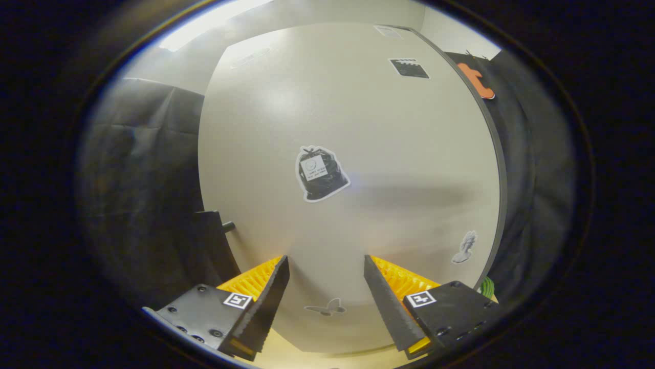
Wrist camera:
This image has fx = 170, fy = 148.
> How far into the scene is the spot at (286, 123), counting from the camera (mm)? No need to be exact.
142 millimetres
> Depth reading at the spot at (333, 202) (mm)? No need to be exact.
141 millimetres
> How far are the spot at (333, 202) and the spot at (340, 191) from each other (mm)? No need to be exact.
12 millimetres
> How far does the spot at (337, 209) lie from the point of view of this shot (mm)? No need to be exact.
141 millimetres
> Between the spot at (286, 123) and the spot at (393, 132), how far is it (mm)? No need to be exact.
98 millimetres
